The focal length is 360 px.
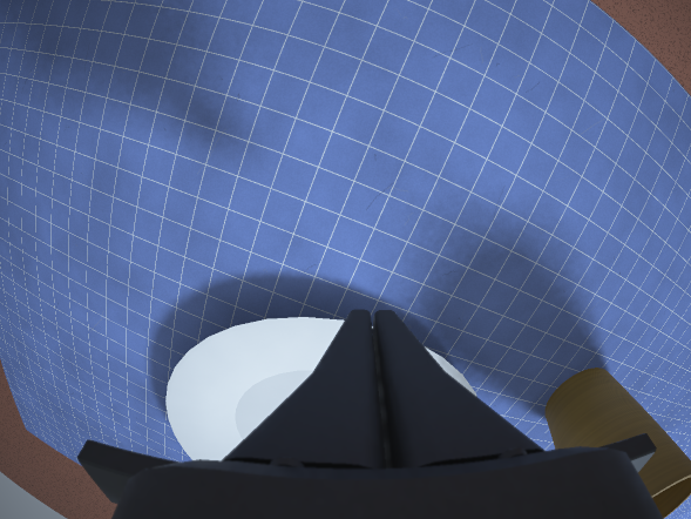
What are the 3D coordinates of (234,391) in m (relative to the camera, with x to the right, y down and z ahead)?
(-0.070, 0.083, 0.205)

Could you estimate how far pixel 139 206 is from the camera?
167 mm

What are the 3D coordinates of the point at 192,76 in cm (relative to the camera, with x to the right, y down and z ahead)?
(-7.1, -8.5, 14.1)

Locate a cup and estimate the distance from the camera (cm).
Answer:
(614,418), 15.0 cm

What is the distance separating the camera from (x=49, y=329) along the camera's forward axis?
0.21 meters

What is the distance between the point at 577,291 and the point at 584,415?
7.7 centimetres

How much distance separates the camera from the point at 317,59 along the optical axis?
5.39 inches

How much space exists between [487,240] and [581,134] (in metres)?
0.07

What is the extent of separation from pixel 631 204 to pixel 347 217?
16.0cm

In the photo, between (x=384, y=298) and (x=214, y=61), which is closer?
(x=214, y=61)

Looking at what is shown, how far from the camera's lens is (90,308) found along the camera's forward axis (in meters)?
0.20

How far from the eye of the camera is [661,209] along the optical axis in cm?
15.1

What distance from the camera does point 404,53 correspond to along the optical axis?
0.440 feet

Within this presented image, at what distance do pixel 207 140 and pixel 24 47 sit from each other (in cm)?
15.6

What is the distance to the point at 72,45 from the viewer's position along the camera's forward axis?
130 mm

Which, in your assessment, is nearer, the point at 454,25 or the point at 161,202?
the point at 454,25

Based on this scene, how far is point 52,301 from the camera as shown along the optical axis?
19.7 centimetres
